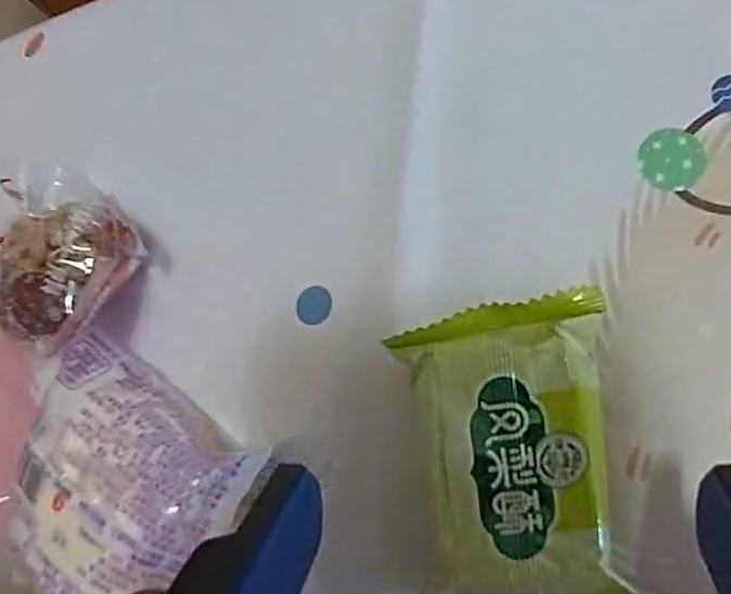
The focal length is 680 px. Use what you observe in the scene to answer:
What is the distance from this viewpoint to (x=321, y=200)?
183 millimetres

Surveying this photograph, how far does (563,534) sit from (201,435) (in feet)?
0.28

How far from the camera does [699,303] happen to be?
140mm

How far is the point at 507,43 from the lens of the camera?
0.17 metres

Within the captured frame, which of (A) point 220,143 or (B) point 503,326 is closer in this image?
(B) point 503,326

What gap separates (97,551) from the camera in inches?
5.53

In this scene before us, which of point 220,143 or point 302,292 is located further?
point 220,143

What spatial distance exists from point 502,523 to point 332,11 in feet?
0.52

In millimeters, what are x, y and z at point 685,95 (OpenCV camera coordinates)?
(80, -53, 152)

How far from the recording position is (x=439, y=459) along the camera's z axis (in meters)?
0.14

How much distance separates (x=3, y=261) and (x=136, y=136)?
0.06 meters

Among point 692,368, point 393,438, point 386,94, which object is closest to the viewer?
point 692,368

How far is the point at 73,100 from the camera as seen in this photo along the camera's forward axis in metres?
0.24

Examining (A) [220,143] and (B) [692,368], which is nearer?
(B) [692,368]

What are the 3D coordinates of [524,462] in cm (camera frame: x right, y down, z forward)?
(3.2, 3.4, 13.2)

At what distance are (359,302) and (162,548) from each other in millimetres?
78

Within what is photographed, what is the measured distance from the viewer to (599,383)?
0.14 meters

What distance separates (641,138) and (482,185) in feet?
0.14

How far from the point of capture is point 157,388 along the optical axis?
174mm

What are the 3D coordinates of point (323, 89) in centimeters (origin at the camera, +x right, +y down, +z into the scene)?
(-1.4, -6.1, 19.2)

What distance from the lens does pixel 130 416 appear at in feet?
0.52

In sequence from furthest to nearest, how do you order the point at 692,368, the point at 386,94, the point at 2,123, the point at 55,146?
1. the point at 2,123
2. the point at 55,146
3. the point at 386,94
4. the point at 692,368
